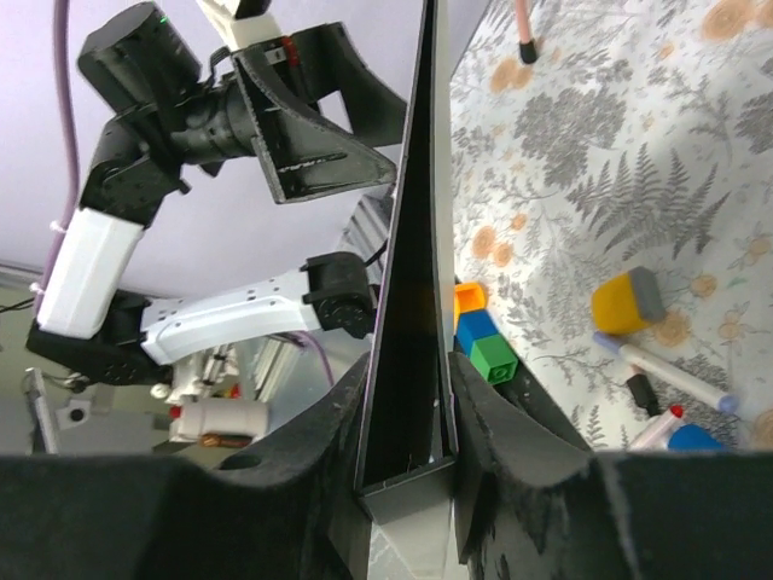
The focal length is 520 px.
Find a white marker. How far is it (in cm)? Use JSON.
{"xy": [634, 355], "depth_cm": 40.3}
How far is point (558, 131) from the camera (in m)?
0.546
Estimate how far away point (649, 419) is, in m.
0.392
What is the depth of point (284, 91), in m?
0.333
